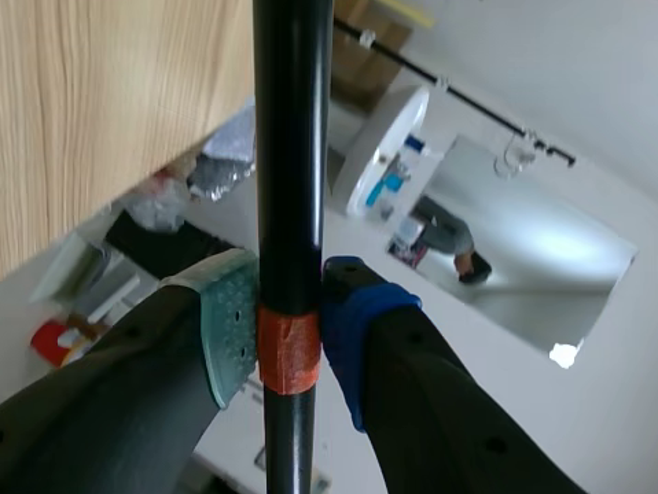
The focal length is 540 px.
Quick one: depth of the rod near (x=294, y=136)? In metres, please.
Estimated at 0.091 metres.

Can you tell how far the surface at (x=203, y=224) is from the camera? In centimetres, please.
Around 225.2 centimetres.

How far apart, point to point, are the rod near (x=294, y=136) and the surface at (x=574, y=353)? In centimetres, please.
It's about 237.1 centimetres.

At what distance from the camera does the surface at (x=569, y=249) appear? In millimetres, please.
Around 2235 millimetres.

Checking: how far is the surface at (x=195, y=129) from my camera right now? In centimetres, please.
About 41.8 centimetres.

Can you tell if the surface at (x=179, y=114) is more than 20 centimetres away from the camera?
yes

